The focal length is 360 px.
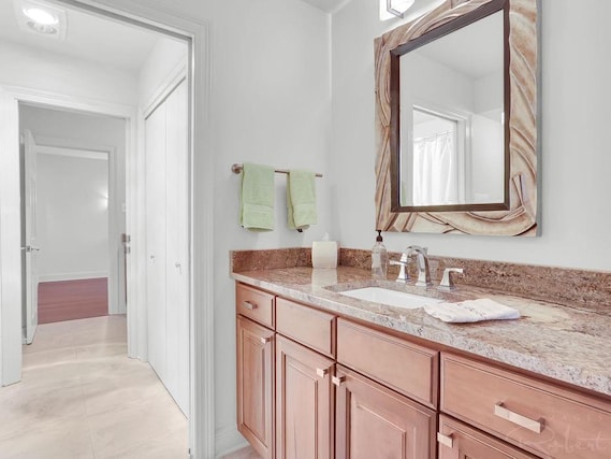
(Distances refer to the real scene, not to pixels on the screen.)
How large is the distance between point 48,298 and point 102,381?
3512mm

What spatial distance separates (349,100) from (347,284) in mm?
1088

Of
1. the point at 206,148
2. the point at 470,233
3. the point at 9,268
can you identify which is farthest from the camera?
the point at 9,268

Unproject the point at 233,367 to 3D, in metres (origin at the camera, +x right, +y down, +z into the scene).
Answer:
(-0.36, 0.69, 1.83)

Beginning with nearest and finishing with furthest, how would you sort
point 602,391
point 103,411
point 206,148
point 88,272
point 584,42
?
point 602,391 < point 584,42 < point 206,148 < point 103,411 < point 88,272

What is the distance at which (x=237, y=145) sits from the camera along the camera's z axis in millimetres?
1842

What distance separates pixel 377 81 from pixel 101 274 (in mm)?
7269

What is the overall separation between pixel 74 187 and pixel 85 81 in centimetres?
492

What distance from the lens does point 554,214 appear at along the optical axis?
118cm

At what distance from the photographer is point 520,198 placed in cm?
125

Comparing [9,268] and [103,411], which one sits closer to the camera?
[103,411]

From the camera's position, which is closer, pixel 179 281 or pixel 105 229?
pixel 179 281

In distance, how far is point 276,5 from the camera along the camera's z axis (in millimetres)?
1966

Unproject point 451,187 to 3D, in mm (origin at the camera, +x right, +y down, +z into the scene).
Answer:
(624, -179, 1513)

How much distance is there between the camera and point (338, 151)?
2089mm

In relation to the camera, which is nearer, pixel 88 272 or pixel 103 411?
pixel 103 411

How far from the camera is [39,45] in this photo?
8.91 ft

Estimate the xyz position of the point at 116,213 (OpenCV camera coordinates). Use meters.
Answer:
(-2.29, -0.20, 4.48)

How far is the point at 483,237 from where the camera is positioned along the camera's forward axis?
1390mm

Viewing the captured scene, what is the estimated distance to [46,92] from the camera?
9.08ft

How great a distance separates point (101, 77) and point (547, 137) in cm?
317

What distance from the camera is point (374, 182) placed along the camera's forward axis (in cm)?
186

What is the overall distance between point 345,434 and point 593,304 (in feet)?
2.88
